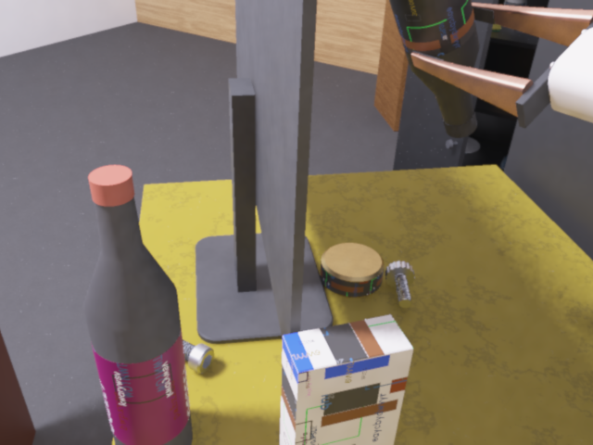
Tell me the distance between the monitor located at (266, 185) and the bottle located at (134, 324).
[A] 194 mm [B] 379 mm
[A] 194 mm
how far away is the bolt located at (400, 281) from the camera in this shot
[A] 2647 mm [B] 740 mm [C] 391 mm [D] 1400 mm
[B] 740 mm
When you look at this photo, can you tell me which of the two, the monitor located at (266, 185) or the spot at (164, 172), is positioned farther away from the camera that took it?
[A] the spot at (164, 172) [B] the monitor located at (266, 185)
[A] the spot at (164, 172)
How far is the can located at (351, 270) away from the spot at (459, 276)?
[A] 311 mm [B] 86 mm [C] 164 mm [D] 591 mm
[C] 164 mm
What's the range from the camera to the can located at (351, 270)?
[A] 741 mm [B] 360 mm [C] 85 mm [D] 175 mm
[A] 741 mm
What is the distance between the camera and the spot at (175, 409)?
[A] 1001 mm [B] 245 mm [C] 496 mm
[C] 496 mm
